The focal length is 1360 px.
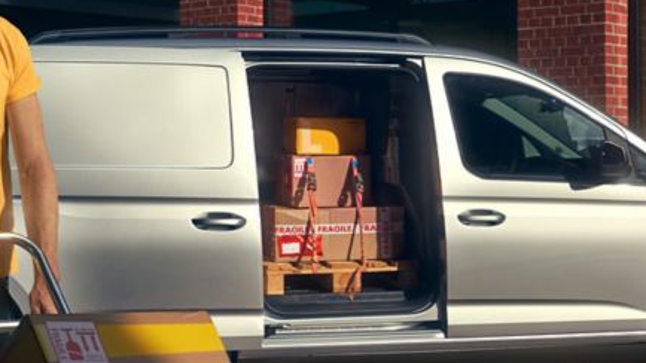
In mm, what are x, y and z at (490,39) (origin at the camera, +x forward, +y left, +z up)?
(13635, -1692, 1436)

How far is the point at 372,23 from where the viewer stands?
46.4ft

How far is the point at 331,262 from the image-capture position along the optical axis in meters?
7.66

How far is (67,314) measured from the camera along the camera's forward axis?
3.29 m

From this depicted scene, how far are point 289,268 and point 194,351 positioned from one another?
4254mm

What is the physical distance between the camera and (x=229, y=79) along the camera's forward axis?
7.24 m

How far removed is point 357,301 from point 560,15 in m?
5.21

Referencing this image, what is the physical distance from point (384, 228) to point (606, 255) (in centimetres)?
126

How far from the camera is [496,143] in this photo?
8203 mm

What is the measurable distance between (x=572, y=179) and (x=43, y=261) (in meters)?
4.54

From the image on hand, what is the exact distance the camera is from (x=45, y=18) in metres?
30.1

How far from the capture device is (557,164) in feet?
25.6

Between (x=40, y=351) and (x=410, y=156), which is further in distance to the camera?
(x=410, y=156)

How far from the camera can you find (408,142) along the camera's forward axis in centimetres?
785

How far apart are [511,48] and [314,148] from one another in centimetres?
604

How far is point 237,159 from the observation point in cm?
717

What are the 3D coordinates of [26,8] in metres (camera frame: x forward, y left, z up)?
(29.66, 6.46, 3.78)

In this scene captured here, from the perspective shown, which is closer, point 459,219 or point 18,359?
point 18,359

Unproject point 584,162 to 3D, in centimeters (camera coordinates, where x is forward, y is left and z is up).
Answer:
(775, -150, 11)

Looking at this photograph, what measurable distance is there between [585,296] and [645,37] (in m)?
4.84

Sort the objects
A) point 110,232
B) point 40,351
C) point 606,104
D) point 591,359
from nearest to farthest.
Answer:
point 40,351 < point 110,232 < point 591,359 < point 606,104

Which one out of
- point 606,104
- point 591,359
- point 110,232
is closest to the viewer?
point 110,232

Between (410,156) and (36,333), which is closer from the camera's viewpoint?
(36,333)
